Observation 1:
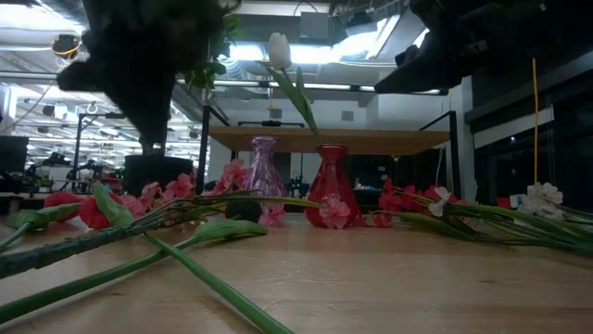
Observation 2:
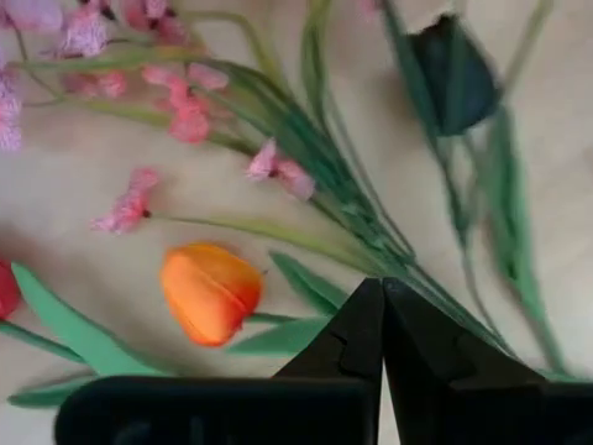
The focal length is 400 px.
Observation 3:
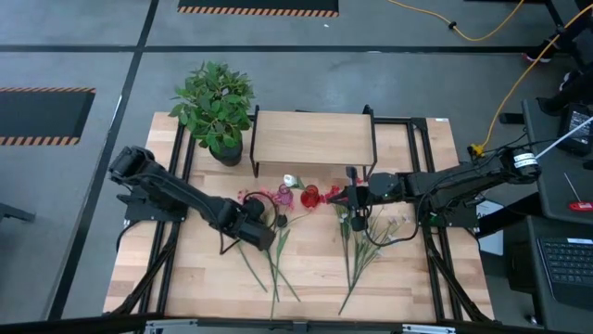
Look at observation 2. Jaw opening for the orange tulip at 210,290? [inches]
Around 1.8 inches, I'd say.

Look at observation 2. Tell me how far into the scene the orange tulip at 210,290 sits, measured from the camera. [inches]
6.6 inches or so.

